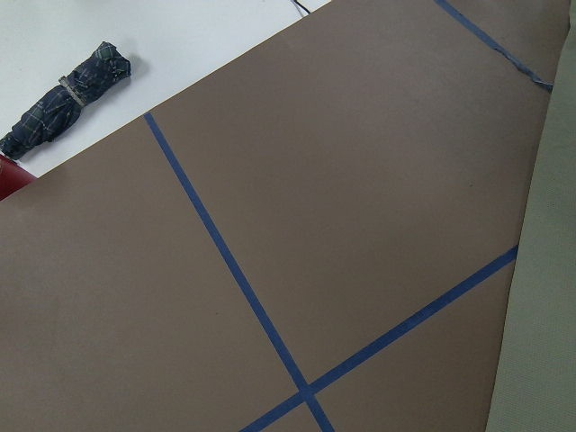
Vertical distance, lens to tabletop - 0.423 metres
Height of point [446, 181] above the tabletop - 0.000 metres
